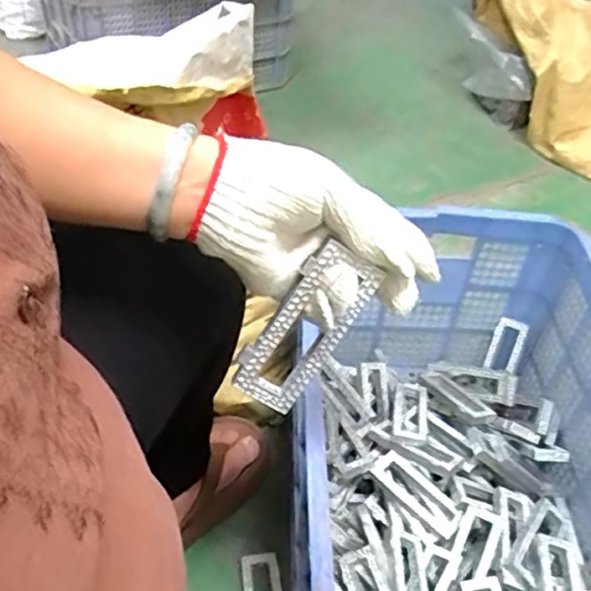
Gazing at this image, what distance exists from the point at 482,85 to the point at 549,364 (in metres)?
0.930

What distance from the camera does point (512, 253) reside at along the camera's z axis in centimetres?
82.1

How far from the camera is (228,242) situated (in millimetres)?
352

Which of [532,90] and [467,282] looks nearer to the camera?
[467,282]

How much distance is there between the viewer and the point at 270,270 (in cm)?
36.4

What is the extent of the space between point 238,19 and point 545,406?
0.582 meters

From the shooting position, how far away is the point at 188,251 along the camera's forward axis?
0.543 meters

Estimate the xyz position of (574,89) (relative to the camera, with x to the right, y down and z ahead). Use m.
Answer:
(0.587, -0.432, 1.356)

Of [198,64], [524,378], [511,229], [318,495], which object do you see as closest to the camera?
[318,495]

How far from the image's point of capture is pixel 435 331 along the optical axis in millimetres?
892

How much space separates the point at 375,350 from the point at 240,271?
0.561m

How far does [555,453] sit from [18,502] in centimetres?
71.2

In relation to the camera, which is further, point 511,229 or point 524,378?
point 524,378

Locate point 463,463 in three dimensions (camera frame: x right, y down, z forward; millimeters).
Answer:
(204, 204, 758)

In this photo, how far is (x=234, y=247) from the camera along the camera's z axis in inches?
13.97

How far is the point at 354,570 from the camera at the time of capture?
0.664m

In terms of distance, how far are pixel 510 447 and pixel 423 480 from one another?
0.125m

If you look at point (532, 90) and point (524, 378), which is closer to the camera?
point (524, 378)

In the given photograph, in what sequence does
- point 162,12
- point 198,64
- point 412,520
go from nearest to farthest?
point 198,64 → point 412,520 → point 162,12

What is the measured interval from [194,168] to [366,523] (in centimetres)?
52.2

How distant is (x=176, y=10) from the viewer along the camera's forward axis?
132.7 cm

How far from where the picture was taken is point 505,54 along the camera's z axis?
144.3 cm

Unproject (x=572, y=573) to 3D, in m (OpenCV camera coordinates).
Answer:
(0.298, 0.299, 0.665)
